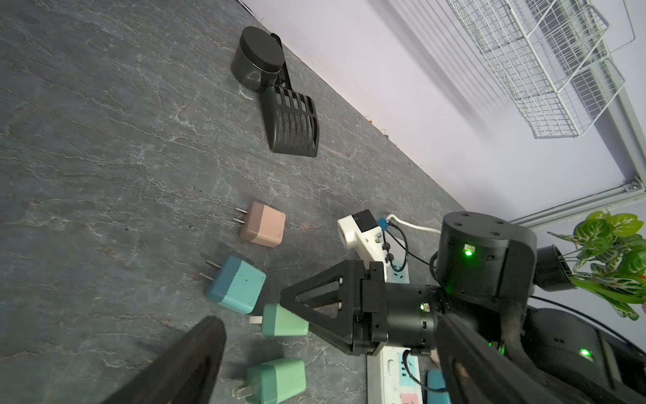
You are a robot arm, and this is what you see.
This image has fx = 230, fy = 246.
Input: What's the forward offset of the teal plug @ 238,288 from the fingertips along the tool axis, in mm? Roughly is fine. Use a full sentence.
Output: Along the gripper's pointing direction, the teal plug @ 238,288 lies ahead of the fingertips by 100 millimetres.
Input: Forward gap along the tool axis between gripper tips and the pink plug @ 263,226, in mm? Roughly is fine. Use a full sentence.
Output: The approach-axis offset between the TCP and the pink plug @ 263,226 is 160 millimetres.
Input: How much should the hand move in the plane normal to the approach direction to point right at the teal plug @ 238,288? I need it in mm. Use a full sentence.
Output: The in-plane displacement from the gripper axis to the teal plug @ 238,288 amounts to 86 millimetres to the left and 86 millimetres down.
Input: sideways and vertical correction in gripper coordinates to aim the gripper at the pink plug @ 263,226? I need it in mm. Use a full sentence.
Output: To center the pink plug @ 263,226 on the tool axis, the gripper moves 72 millimetres to the left and 57 millimetres down.
